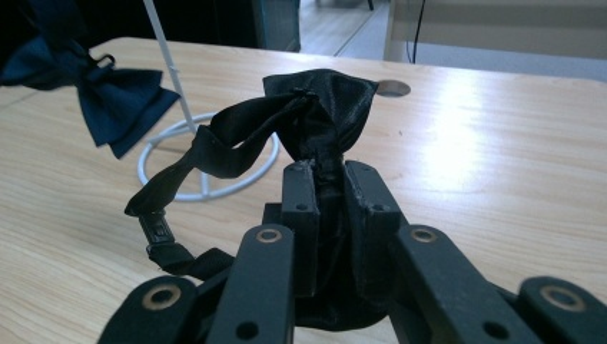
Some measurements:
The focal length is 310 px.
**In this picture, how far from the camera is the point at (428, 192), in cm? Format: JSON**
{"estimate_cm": 25.6}

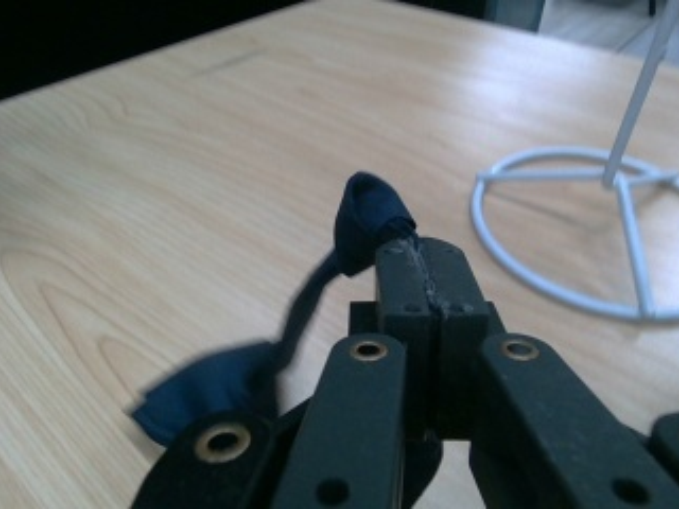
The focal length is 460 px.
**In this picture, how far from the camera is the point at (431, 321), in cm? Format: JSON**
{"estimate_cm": 7.9}

